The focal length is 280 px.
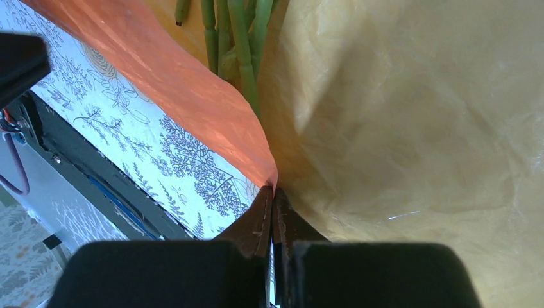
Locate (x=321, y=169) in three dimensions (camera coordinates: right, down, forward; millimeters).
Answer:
(22, 5, 128)

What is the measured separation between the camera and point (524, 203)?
90 mm

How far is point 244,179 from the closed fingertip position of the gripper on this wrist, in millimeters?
22

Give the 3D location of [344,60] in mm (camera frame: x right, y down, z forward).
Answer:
(25, -34, 99)

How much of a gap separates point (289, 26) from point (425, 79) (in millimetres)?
51

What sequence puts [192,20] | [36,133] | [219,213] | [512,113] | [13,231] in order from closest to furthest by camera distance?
1. [512,113]
2. [192,20]
3. [219,213]
4. [36,133]
5. [13,231]

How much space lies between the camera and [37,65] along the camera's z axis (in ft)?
0.437

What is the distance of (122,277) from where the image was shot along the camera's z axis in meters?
0.031

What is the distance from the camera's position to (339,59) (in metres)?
0.099

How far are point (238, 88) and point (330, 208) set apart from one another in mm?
73

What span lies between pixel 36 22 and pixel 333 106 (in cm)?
23.1

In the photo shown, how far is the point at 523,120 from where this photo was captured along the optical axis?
80mm

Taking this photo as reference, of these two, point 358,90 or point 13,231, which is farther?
point 13,231

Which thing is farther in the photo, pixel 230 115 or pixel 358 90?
pixel 230 115

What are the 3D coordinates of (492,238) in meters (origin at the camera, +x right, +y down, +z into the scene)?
(0.081, 0.030, 0.101)

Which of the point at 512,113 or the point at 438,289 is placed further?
the point at 512,113

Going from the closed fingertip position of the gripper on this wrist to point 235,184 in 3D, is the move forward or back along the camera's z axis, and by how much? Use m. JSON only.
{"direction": "forward", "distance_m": 0.020}

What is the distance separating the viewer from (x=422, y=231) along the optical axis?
116 mm

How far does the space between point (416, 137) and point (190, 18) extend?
0.110m

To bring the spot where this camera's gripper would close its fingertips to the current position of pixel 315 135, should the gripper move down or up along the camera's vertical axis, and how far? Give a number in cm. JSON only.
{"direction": "up", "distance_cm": 2.8}

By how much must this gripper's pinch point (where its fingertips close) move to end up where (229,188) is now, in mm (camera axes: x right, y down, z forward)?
(-28, 2, 25)

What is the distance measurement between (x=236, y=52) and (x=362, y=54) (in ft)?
0.166

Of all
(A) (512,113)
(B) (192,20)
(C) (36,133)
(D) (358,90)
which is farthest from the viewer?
(C) (36,133)

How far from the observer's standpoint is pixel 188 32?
132 millimetres

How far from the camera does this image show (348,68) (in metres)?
0.099

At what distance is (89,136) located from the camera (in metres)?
0.252
